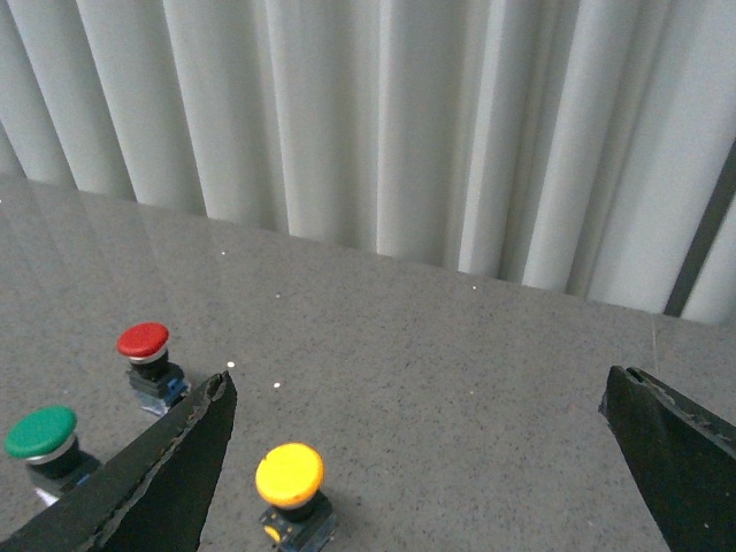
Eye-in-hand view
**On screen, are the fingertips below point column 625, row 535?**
no

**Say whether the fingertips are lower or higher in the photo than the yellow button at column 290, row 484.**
higher

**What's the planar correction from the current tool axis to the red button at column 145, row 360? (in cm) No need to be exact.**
left: 18 cm and down: 16 cm

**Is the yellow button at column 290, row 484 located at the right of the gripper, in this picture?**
no

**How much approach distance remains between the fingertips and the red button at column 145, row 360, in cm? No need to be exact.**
20 cm

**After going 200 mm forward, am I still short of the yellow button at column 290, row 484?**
no

